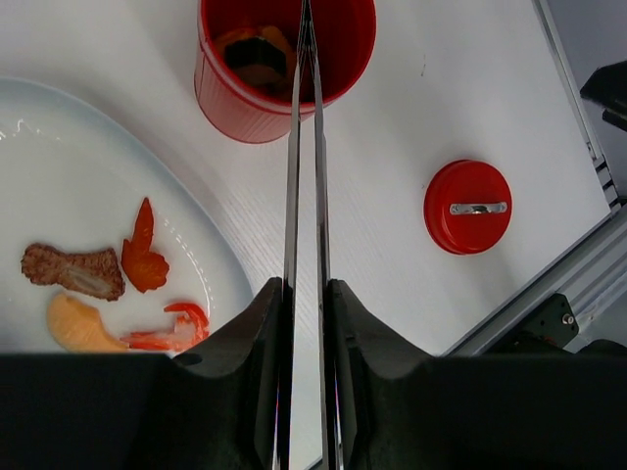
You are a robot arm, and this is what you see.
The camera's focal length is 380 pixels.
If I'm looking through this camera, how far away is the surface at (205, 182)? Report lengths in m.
About 0.356 meters.

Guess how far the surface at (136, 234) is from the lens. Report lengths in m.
0.330 meters, roughly.

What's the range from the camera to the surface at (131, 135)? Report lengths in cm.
It's roughly 31.1 centimeters from the lens.

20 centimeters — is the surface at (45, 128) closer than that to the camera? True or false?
False.

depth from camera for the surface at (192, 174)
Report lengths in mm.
Around 352 millimeters.

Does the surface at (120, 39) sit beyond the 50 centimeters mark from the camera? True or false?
False.

